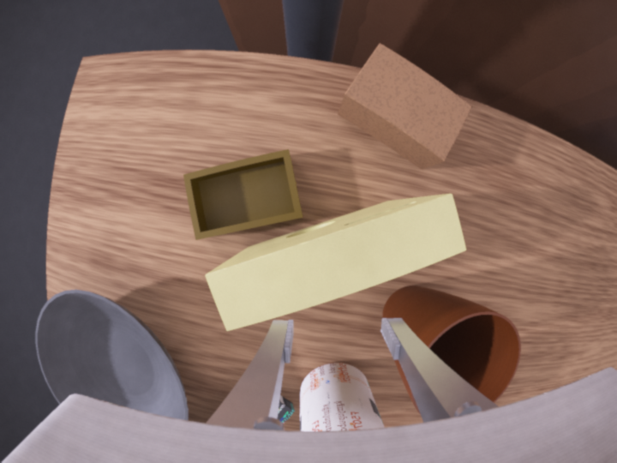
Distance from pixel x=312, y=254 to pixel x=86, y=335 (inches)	11.5
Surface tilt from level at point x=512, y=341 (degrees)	88
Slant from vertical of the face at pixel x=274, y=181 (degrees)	90
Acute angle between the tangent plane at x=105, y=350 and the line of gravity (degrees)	90
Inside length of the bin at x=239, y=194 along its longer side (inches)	3.1
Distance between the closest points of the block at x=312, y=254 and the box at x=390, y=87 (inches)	1.6
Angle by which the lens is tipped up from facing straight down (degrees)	4
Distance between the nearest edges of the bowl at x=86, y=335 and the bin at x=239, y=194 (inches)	3.3
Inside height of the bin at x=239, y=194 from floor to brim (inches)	0.8
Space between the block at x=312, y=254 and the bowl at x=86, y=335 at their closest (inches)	3.6
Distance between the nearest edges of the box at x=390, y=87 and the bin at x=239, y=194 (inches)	2.2
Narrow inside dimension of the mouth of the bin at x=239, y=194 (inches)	1.7
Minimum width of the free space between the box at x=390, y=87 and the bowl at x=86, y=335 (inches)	9.4
